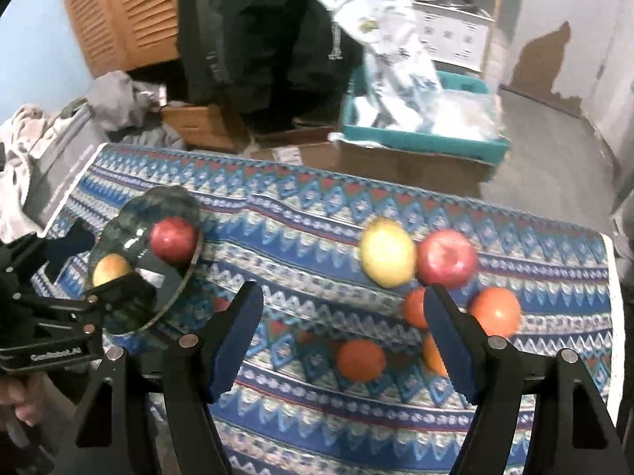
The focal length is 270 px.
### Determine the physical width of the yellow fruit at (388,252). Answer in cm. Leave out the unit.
6.2

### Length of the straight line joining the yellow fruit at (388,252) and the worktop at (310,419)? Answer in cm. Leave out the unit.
19.9

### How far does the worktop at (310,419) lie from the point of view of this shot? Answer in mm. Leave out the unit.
227

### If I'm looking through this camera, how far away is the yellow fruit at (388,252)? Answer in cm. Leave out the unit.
28.4

